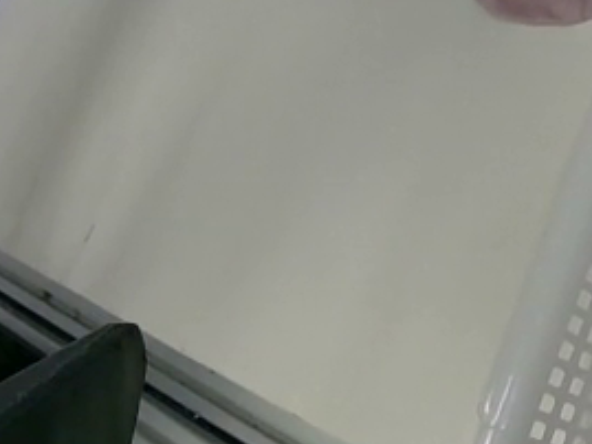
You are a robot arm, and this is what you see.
- Looking at this photo, what's the depth of pixel <124, 31> in cm? Leave out the unit.
= 71.2
- the depth at pixel <401, 84> in cm? Leave out the unit.
= 52.0
- Any idea how far pixel <333, 376> is from pixel <124, 31> in cm? Leave out the unit.
= 36.7
- Could you figure out which of pixel <333, 376> and pixel <256, 106> is farther away?
= pixel <256, 106>
- How far does the camera sit from pixel <401, 333> in cm? Leave out the unit.
= 46.4
- Is it the case that pixel <333, 148> is closer to the camera than pixel <152, 170>? Answer yes or no.
= Yes
